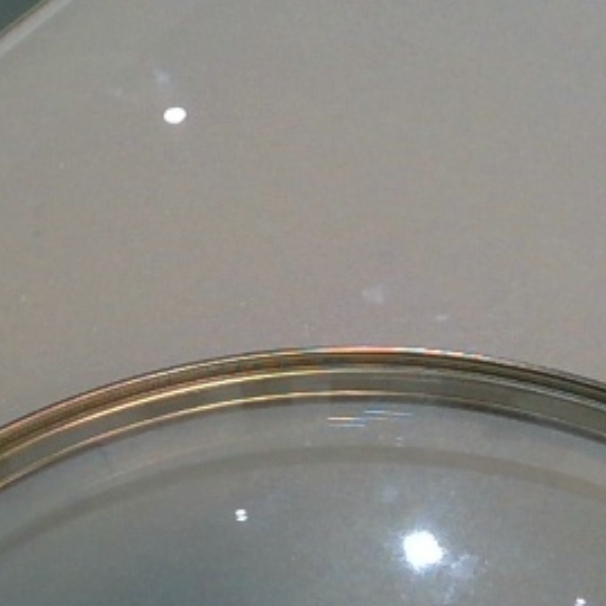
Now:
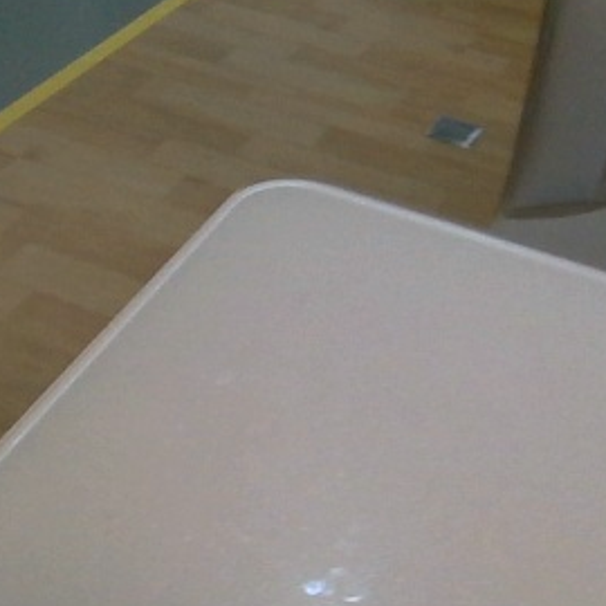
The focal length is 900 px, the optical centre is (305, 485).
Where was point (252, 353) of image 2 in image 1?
[285, 15]
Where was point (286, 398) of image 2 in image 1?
[335, 63]
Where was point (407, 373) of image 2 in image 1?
[527, 28]
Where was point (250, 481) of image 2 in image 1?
[272, 162]
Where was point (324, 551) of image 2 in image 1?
[393, 247]
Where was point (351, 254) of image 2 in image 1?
out of view
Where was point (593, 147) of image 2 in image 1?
out of view
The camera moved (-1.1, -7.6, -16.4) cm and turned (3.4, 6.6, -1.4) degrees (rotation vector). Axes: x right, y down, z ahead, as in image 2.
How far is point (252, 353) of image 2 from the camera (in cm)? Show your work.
Match in image 1: (285, 15)
Lens distortion: small
With the camera's turn undone = (285, 15) rotated by (-3.4, -6.6, 1.4) degrees = (193, 76)
Shift in y = 76 - 353 = -277 px
Pixels from centre = 76 - 485 = -409 px
Depth = (focal length * move down - pixels from centre * move ahead) / shift = (900 * (-7.6) - (-409) * (-16.4)) / (-277) = (-6840 - 6707.6) / (-277) = -13547.6 / (-277) = 48.9 cm
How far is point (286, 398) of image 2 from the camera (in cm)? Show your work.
Match in image 1: (335, 63)
Lens distortion: small
With the camera's turn undone = (335, 63) rotated by (-3.4, -6.6, 1.4) degrees = (241, 125)
Shift in y = 125 - 398 = -273 px
Pixels from centre = 125 - 485 = -360 px
Depth = (focal length * move down - pixels from centre * move ahead) / shift = (900 * (-7.6) - (-360) * (-16.4)) / (-273) = (-6840 - 5904) / (-273) = -12744 / (-273) = 46.7 cm
